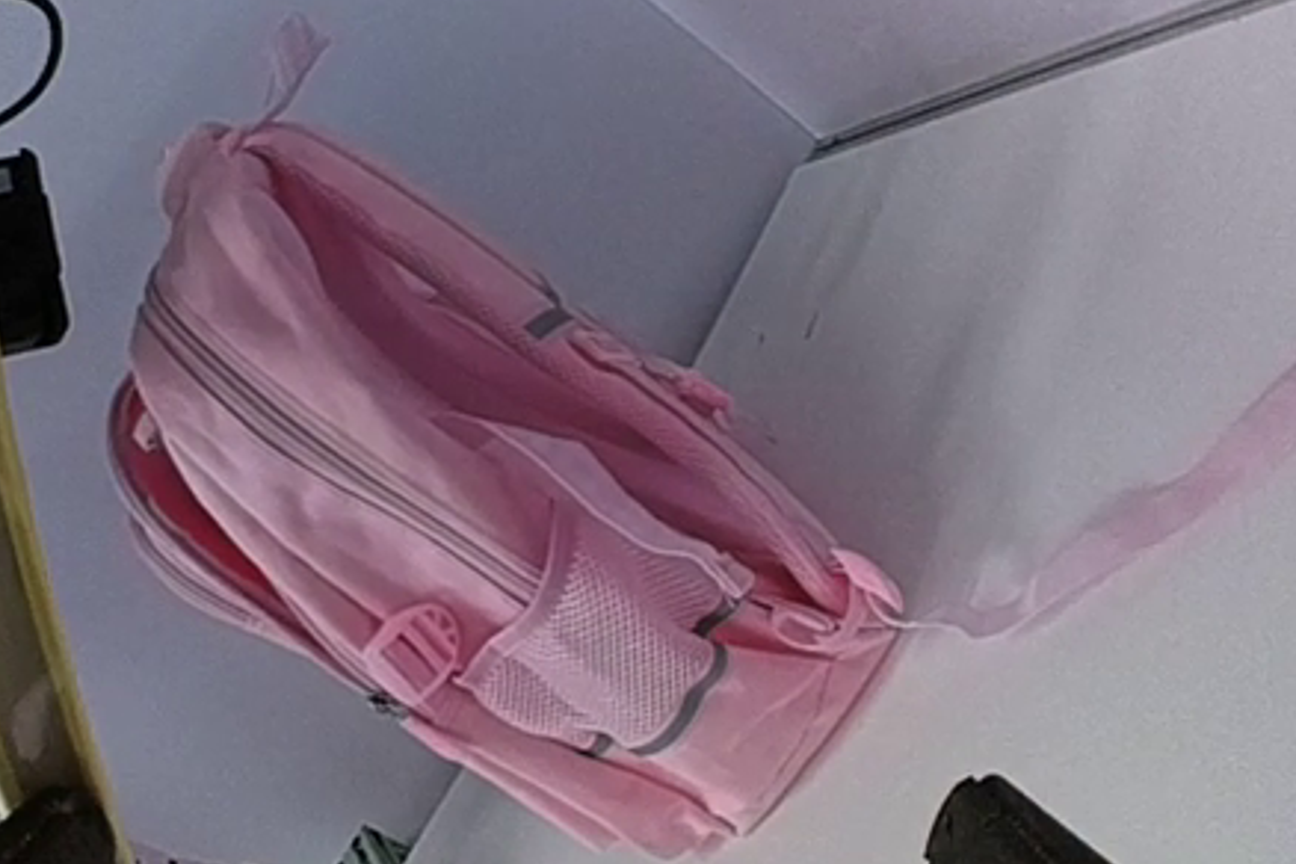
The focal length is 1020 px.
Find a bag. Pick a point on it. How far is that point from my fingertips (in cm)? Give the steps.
Where the fingertips would meet: at (552, 843), depth: about 9.4 cm
Bag: at (403, 466), depth: about 38.4 cm
Forward = object depth - fingertip depth = 38.4 - 9.4 = 29.0 cm
Right of the fingertips: about -5.0 cm
Down from the fingertips: about -0.1 cm
Distance = sqrt(forward^2 + right^2 + down^2) = sqrt(29.0^2 + (-5.0)^2 + (-0.1)^2) = 29.4 cm
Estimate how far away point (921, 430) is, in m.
0.55
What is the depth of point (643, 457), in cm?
46.1
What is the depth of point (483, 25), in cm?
85.5
